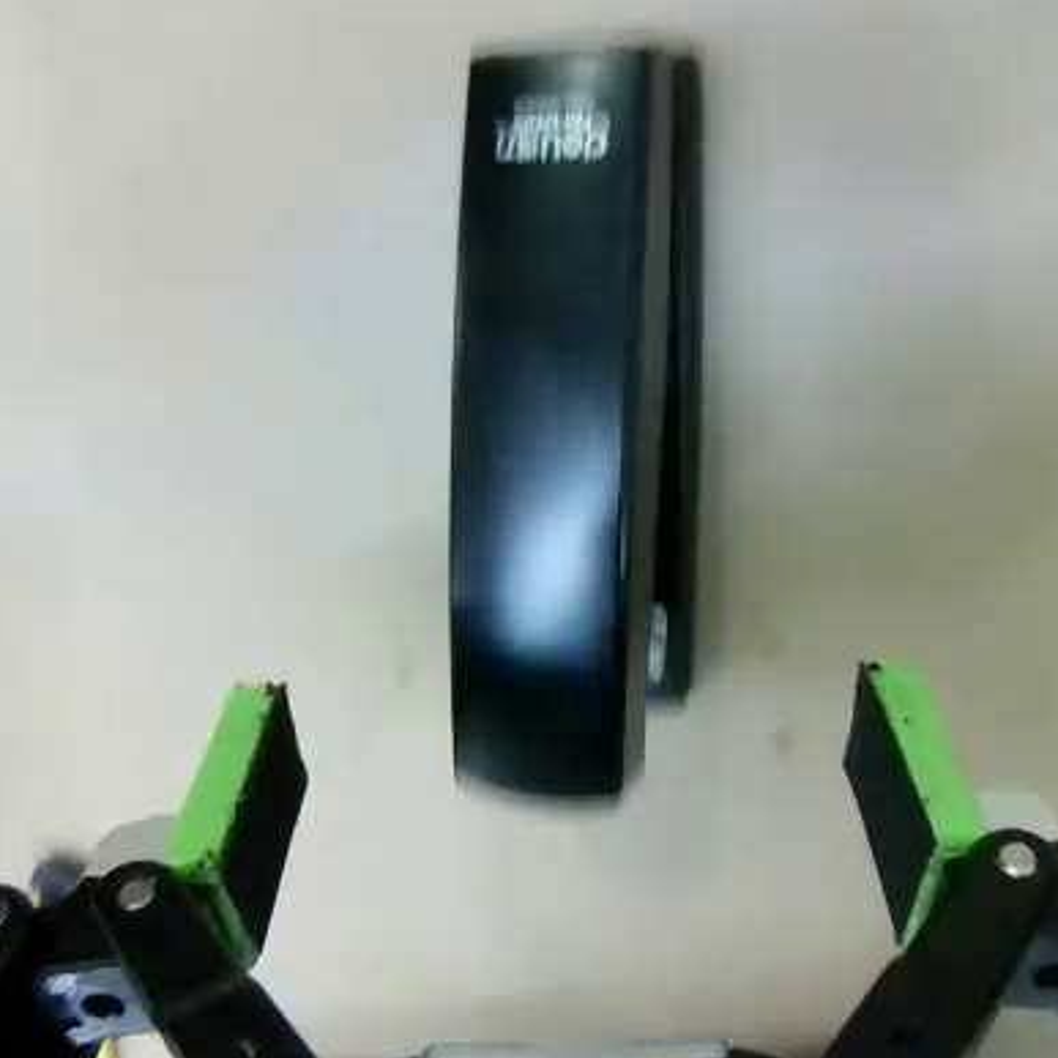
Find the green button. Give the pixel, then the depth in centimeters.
I'd need a view that shows the green button, and this one doesn't.
